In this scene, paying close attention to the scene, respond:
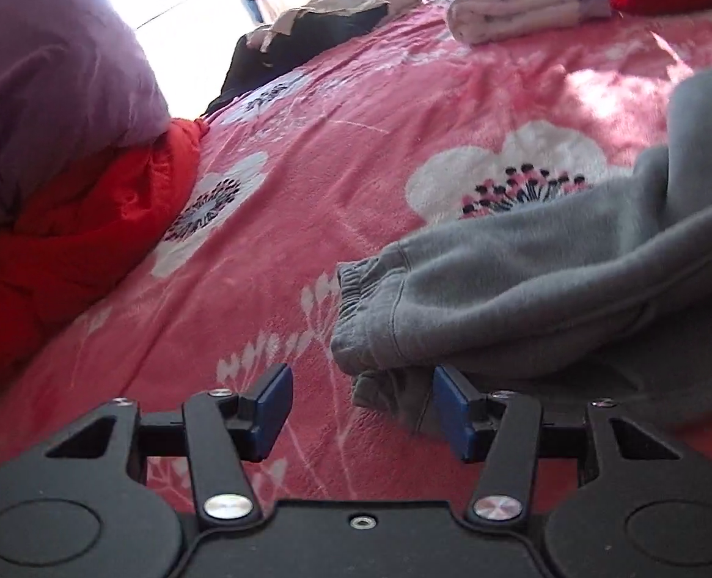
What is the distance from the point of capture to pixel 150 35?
2.711 metres

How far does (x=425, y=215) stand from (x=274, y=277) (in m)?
0.123

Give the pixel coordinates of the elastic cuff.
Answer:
(362, 302)

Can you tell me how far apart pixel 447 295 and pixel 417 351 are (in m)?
0.034

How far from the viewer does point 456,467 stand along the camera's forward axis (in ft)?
0.620

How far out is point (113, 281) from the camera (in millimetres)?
478

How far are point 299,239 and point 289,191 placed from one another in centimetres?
10.1

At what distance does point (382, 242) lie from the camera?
327 millimetres

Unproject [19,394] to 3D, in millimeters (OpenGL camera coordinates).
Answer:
(-373, -122, -395)

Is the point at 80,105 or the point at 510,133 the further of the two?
the point at 80,105

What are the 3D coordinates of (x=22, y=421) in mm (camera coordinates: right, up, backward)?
(-335, -138, -354)

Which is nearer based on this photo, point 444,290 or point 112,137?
point 444,290

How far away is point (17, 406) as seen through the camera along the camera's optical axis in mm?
379

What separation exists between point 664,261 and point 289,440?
200 mm

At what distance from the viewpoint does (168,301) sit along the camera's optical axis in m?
0.384

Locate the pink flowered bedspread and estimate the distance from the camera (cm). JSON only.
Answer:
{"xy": [362, 131], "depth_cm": 48.0}

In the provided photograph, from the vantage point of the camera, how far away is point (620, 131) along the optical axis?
312 millimetres

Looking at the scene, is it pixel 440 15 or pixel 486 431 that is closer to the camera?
pixel 486 431

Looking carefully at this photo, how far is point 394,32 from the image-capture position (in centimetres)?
84.8
